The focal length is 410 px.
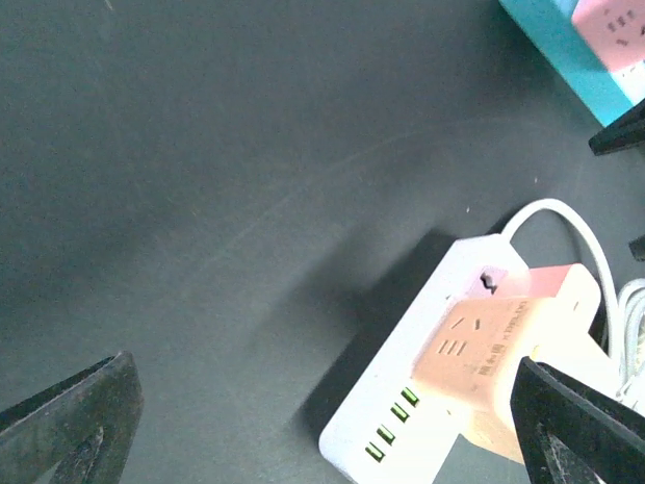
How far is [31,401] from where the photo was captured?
0.071 meters

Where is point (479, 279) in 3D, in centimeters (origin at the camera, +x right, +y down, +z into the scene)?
(8.8, 2.1, 23.0)

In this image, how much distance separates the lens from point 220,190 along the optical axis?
20.2 cm

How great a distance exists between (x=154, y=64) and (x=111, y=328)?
125 millimetres

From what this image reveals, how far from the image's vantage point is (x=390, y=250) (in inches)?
9.58

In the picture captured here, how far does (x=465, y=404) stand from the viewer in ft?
0.539

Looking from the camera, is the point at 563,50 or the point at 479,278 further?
the point at 563,50

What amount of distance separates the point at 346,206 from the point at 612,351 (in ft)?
0.770

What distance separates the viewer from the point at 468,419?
17.6 centimetres

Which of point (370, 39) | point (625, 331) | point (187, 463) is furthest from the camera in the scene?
point (625, 331)

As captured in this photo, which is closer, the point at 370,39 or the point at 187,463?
the point at 187,463

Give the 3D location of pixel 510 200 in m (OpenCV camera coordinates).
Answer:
(0.137, -0.031, 0.296)

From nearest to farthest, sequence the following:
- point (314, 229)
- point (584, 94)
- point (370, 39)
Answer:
point (314, 229)
point (370, 39)
point (584, 94)

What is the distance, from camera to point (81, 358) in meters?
0.168

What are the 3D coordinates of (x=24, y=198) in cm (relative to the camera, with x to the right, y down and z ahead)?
(-12.2, -1.8, 16.6)

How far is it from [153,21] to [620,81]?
1.156 feet

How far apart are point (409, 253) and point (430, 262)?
0.055ft

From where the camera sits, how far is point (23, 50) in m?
0.172

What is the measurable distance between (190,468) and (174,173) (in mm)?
135

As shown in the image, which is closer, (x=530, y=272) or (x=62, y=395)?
(x=62, y=395)

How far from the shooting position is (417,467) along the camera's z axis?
0.196 meters

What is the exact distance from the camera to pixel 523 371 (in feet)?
0.297

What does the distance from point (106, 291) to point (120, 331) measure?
18 mm
